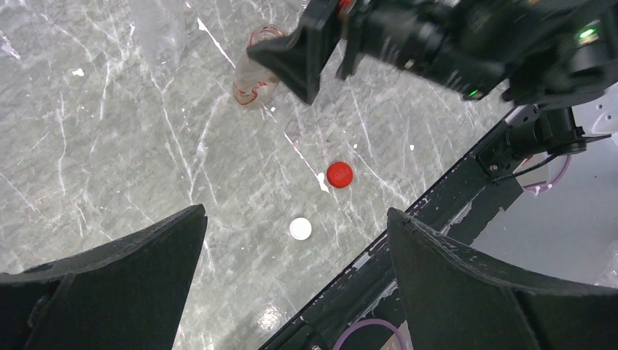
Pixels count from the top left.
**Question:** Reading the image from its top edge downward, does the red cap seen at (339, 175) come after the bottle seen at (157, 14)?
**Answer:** yes

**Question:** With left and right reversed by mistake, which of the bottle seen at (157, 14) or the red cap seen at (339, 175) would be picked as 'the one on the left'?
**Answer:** the red cap

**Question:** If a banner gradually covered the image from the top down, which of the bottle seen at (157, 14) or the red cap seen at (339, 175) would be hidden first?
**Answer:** the bottle

